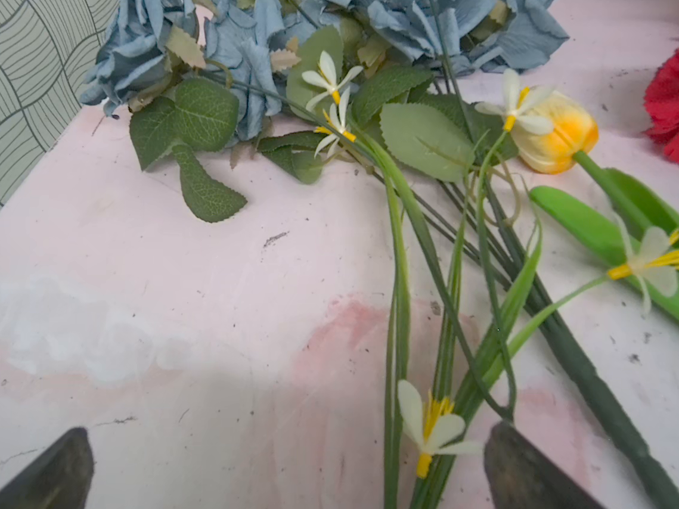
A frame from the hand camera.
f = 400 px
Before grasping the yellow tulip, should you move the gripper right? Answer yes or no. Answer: Yes
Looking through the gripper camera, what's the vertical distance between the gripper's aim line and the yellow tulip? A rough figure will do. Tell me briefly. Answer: 29 millimeters up in the tool frame.
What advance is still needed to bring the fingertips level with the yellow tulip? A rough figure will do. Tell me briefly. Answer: Approx. 125 millimeters.
